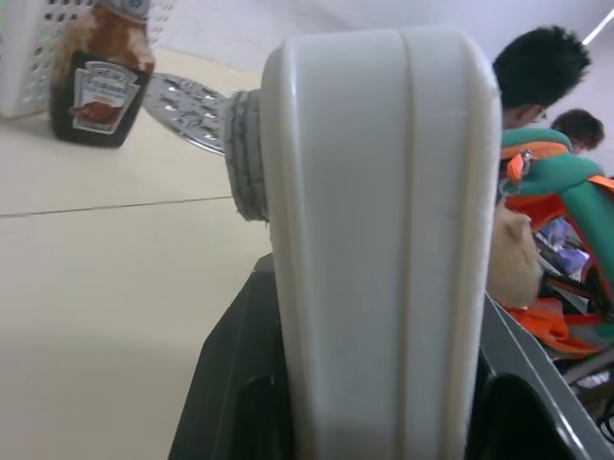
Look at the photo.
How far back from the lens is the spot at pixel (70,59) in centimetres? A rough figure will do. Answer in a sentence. The camera is 29 centimeters from the spot at pixel (70,59).
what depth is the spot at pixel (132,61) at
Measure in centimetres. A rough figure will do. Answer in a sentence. I'd estimate 31 centimeters.
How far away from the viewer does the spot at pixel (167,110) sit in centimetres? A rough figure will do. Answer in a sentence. I'd say 46 centimeters.
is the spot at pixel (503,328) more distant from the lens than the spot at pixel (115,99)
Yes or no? no
